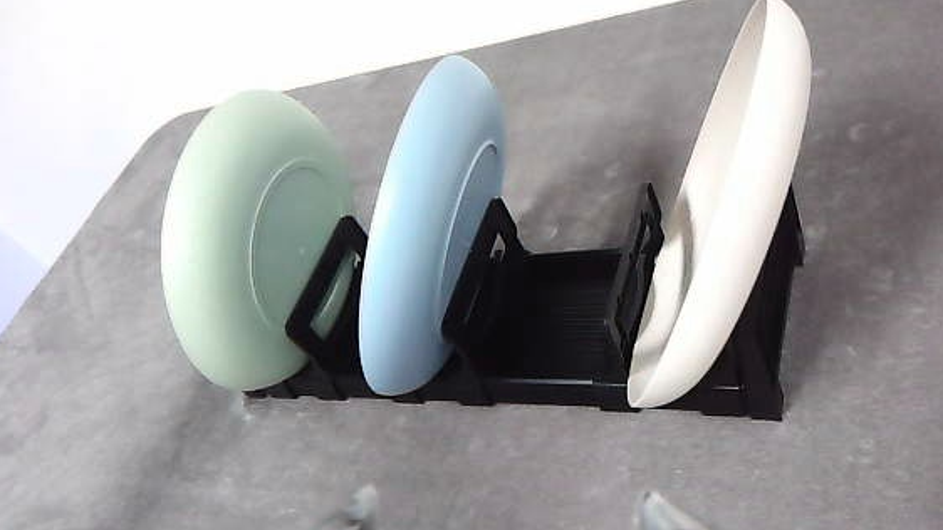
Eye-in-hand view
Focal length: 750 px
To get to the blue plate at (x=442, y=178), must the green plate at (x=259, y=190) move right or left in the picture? Right.
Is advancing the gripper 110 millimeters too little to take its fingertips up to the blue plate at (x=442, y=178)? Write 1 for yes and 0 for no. 1
